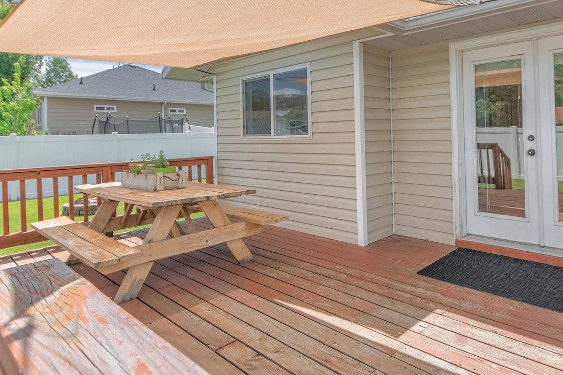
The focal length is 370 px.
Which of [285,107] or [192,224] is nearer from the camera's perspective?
[192,224]

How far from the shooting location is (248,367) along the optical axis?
7.41 ft

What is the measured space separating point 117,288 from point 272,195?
2154mm

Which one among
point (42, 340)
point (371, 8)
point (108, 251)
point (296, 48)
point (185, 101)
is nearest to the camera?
point (42, 340)

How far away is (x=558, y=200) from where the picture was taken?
2.92 m

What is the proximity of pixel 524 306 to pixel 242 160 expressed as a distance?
163 inches

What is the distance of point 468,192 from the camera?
3.60 m

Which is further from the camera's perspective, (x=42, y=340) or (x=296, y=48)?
(x=296, y=48)

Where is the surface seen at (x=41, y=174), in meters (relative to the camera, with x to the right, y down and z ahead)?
(-2.47, -0.23, 4.76)

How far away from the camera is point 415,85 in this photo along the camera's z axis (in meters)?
3.84

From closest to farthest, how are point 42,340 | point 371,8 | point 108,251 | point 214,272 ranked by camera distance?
point 42,340
point 371,8
point 108,251
point 214,272

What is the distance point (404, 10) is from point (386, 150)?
2.01m

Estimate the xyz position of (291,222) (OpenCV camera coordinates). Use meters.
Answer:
(0.22, 0.41, 4.99)

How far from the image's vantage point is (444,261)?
3.37m

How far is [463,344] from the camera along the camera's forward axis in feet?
7.08

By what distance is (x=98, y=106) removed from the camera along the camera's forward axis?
565 inches

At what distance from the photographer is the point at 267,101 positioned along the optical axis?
5.09m

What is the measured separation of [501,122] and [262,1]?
8.24ft

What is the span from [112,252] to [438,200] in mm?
2980

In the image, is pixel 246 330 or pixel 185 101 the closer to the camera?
pixel 246 330

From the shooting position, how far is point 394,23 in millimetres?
3124

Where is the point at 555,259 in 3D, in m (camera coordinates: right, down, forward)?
(2.50, 0.67, 3.01)

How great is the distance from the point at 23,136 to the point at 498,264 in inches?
378
